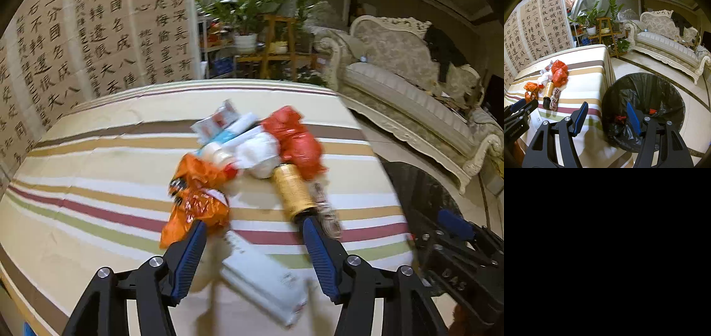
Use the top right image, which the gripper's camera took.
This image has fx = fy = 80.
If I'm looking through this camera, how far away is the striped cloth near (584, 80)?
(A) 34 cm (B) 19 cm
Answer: (B) 19 cm
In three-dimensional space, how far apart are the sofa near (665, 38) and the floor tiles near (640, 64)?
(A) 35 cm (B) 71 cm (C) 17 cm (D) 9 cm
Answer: (B) 71 cm
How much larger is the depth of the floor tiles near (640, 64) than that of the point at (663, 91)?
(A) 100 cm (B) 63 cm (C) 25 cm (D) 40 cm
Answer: (A) 100 cm
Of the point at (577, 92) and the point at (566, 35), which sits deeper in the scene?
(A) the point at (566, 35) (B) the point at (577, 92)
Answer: (A) the point at (566, 35)
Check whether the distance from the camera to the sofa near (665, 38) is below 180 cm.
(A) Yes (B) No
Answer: (A) Yes
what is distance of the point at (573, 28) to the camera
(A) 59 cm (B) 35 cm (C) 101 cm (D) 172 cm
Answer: (C) 101 cm
